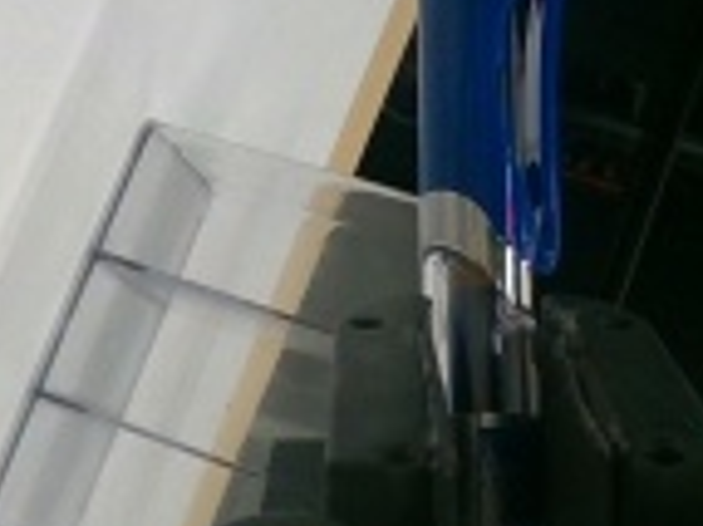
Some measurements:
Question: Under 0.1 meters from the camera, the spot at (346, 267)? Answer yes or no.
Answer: no

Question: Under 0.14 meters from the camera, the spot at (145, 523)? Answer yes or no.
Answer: no

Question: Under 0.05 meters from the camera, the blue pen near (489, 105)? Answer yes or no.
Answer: no

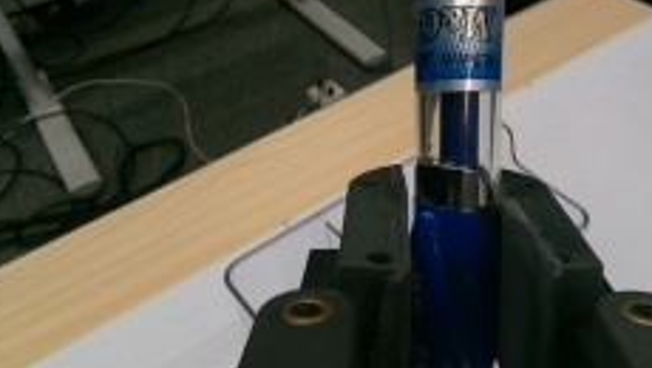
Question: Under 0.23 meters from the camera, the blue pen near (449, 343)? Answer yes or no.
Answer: yes

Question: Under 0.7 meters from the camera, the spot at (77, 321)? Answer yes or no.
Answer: yes

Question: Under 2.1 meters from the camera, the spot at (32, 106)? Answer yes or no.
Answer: yes

